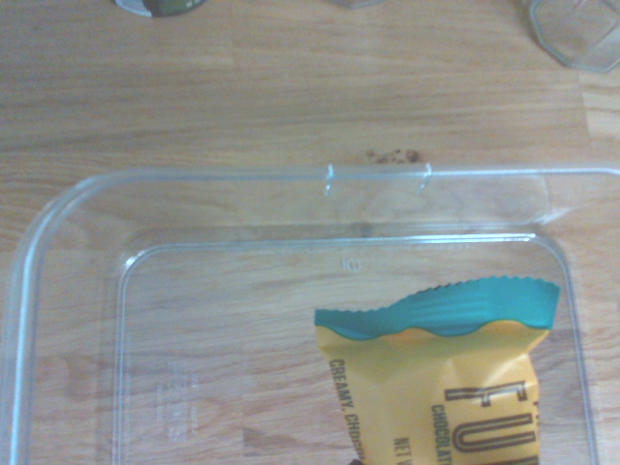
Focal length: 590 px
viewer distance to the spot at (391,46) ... 334 millimeters
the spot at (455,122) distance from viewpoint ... 329 millimeters
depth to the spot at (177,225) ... 297 millimeters
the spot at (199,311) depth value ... 289 millimeters
